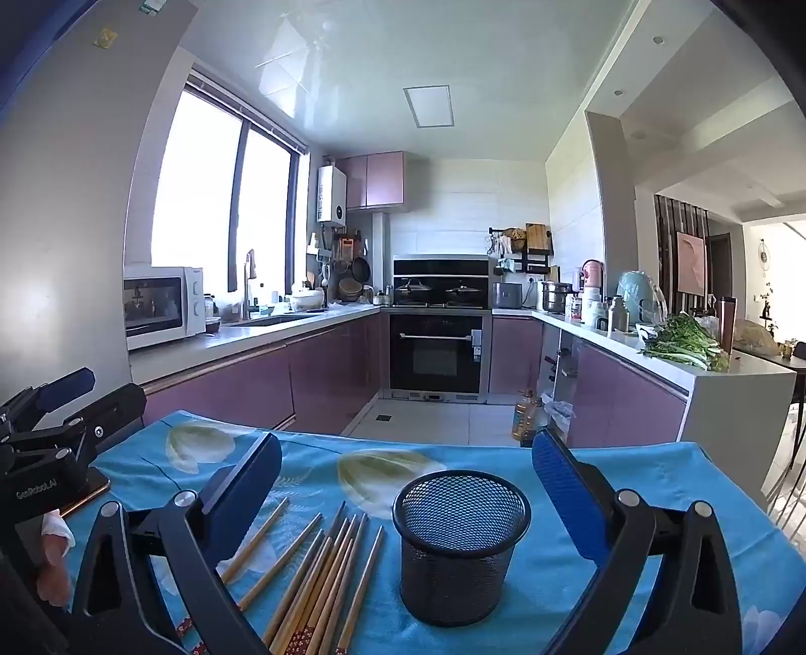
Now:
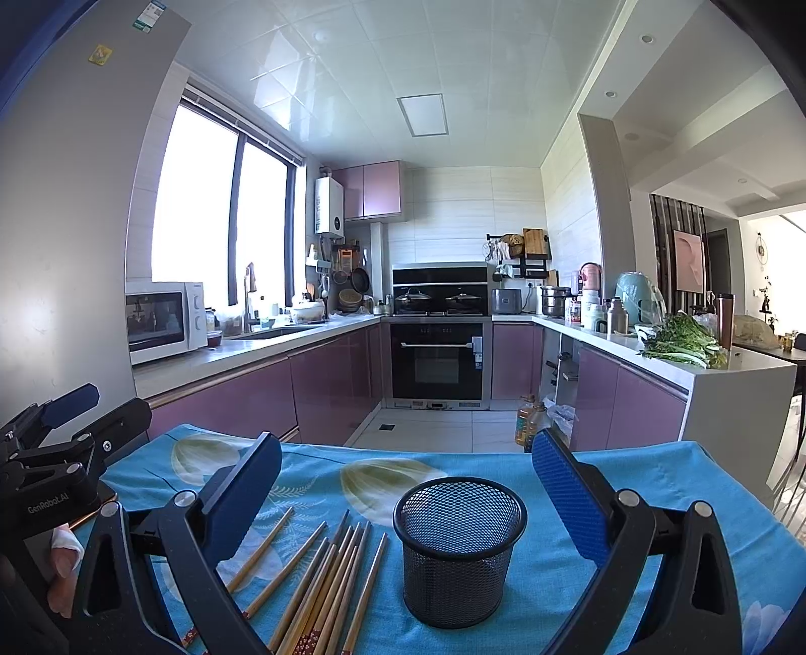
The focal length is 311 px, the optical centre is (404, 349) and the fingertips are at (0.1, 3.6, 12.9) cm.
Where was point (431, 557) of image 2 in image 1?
[432, 554]
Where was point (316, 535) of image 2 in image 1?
[311, 527]
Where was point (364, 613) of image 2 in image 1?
[359, 609]
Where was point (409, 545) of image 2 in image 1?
[409, 540]
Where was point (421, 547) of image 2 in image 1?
[422, 543]
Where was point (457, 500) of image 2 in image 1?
[458, 494]
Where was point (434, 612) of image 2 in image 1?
[433, 610]
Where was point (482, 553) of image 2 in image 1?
[484, 551]
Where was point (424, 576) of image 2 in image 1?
[424, 572]
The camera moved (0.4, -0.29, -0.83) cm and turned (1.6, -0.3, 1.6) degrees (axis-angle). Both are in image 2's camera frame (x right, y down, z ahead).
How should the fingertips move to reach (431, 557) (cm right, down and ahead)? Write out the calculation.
Same point in image 1: (432, 554)
Lens distortion: too large to triangulate
Depth: about 14.9 cm
Right of the camera: about 1.6 cm
Down from the camera: about 12.0 cm
From the fingertips = (right, down, depth) - fingertips = (1.6, 12.0, 14.9) - (0.1, 3.6, 12.9) = (1.5, 8.4, 2.0) cm
Between the fingers? no
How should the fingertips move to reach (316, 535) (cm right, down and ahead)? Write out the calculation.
Same point in image 1: (311, 527)
Lens distortion: too large to triangulate
Depth: about 26.8 cm
Right of the camera: about -9.0 cm
Down from the camera: about 19.1 cm
From the fingertips = (right, down, depth) - fingertips = (-9.0, 19.1, 26.8) - (0.1, 3.6, 12.9) = (-9.1, 15.5, 13.9) cm
Between the fingers? no
